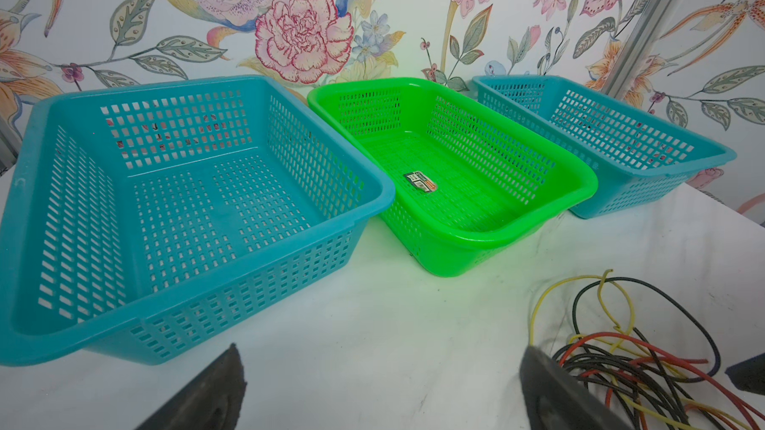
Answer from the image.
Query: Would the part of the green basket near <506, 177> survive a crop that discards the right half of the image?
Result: no
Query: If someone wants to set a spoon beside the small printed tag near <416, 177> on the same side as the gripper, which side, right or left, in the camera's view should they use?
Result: left
